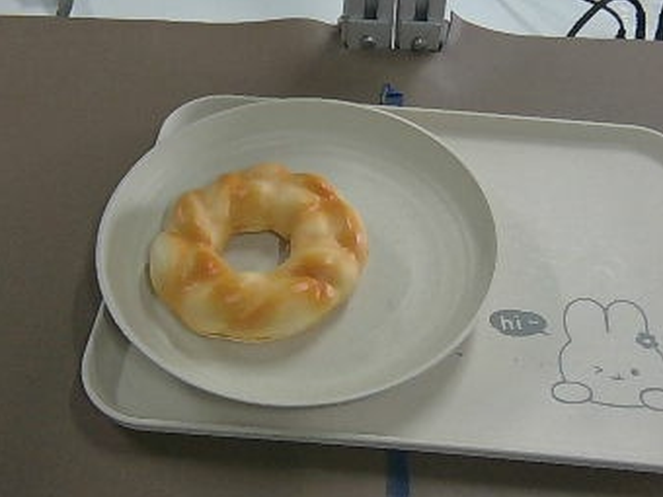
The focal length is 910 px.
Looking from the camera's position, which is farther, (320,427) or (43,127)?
(43,127)

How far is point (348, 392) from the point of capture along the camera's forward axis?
16.23 inches

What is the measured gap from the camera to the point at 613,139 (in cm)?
53.3

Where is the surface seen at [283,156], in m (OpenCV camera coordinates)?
(-0.027, -0.052, 0.513)

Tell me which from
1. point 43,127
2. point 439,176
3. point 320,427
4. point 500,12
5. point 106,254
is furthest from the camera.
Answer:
point 500,12

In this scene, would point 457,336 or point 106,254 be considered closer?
point 457,336

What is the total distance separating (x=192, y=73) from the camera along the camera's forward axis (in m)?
0.577

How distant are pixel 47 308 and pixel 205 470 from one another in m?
0.122

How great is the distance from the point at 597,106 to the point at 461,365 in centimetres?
22.0

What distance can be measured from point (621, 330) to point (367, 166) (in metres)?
0.163

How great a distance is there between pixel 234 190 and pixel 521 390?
17.3cm

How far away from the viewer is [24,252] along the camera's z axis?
48.0 centimetres

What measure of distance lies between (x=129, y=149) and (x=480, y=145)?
0.675 feet

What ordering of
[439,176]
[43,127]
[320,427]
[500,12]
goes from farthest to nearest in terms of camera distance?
1. [500,12]
2. [43,127]
3. [439,176]
4. [320,427]

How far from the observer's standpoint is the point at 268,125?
20.20 inches

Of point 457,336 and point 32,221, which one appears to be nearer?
point 457,336

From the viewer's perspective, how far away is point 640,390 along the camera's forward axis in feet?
1.395

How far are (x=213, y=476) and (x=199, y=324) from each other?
68 mm

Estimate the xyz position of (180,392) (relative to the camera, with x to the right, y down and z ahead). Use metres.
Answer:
(-0.069, 0.066, 0.419)

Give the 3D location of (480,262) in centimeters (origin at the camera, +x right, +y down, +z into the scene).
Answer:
(7.5, 0.7, 45.3)

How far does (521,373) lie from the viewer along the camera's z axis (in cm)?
43.1

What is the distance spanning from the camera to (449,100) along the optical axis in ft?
1.845

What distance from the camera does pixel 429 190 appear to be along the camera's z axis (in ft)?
1.620
